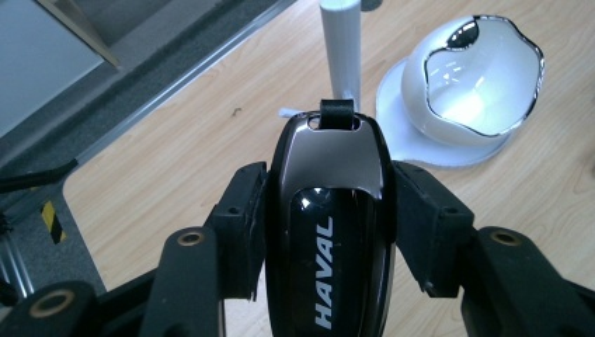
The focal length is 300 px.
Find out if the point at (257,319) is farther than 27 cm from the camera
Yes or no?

Yes.

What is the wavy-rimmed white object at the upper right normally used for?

Drinking hot beverages

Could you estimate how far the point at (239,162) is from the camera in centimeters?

Approx. 41.7 cm.

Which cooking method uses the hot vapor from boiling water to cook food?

Steaming

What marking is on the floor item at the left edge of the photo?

It has black and yellow stripes.

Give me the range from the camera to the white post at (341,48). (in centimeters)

Approx. 16.6 cm.

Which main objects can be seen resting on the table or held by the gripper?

A key fob, a white cup, a saucer and a white post

